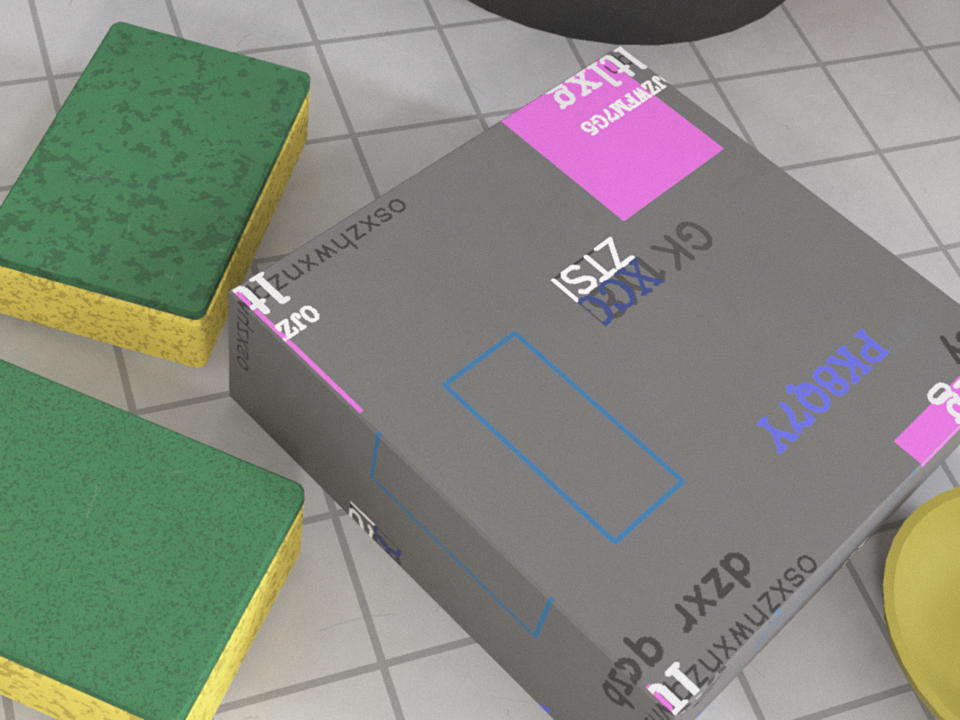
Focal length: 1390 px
Operator: What's the distance from my viewpoint to the spot at pixel <594, 425>? (Unit: mm)
Robot: 363 mm
Operator: what is distance of the sponge at <151, 193> to the camera
(Unit: mm)
Robot: 414 mm
Operator: What depth would a depth sensor at the camera report for the spot at pixel <725, 27>? (Unit: mm)
Robot: 538 mm
Operator: If I'm looking through this camera, how far away is the spot at pixel <612, 64>? (Unit: mm)
Robot: 445 mm
Operator: From the spot at pixel <594, 425>, how far is the sponge at <151, 193>? (Unit: mm)
Robot: 153 mm
Operator: Distance of the spot at pixel <886, 301> from the lens? (Unit: mm)
Robot: 402 mm
Operator: I'm wondering how far the spot at pixel <939, 347> is from the spot at pixel <725, 27>. (Unit: mm)
Robot: 193 mm
Operator: Give the depth of the spot at pixel <568, 142> relative to the camera. (Unit: mm)
Robot: 422 mm
